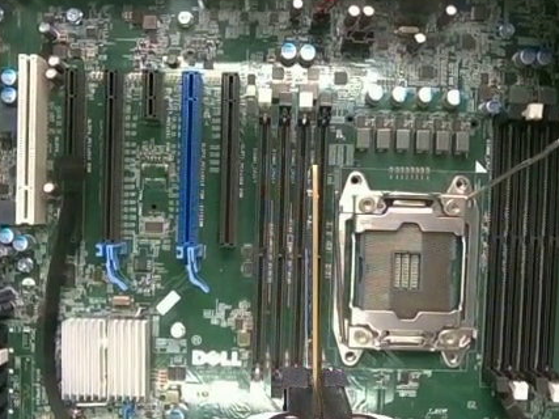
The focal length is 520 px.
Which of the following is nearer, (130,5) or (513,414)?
(513,414)

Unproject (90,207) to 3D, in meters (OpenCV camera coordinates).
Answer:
(-0.100, -0.001, 0.274)

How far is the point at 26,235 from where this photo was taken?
273 mm

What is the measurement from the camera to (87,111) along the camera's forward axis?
0.275 metres

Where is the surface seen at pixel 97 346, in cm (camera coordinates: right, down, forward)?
(-9.5, 7.2, 26.7)

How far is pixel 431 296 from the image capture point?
273 millimetres

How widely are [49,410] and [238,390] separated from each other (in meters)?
0.104

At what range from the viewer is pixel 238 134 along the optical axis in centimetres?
27.1

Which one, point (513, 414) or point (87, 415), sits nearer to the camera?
point (513, 414)

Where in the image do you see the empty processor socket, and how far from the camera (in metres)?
[407, 269], 0.273 metres

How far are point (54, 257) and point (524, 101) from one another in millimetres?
257

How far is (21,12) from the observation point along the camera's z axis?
274 millimetres

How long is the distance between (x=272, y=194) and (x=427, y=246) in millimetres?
86

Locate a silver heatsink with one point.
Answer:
(105, 359)

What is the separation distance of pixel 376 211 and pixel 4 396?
22.3 centimetres

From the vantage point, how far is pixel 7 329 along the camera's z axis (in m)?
0.273

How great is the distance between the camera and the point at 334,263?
27.4cm

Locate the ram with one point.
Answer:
(317, 287)

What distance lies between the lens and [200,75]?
0.888ft
